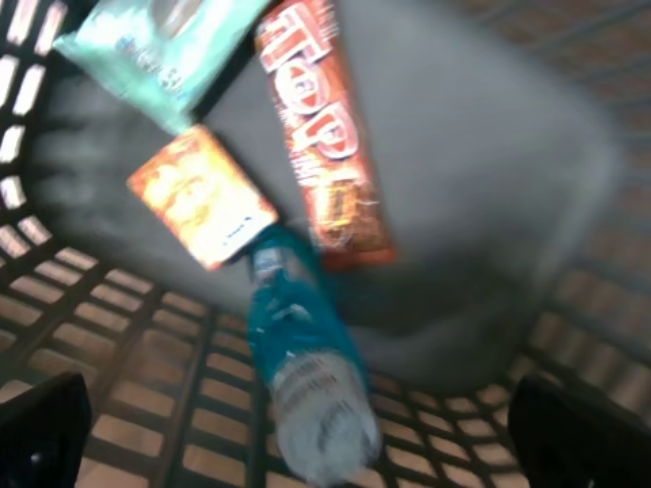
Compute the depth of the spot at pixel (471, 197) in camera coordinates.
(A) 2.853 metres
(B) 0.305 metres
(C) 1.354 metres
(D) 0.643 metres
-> (B)
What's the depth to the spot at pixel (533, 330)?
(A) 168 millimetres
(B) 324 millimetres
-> (B)
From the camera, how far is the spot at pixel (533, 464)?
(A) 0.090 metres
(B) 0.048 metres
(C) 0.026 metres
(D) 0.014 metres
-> (A)
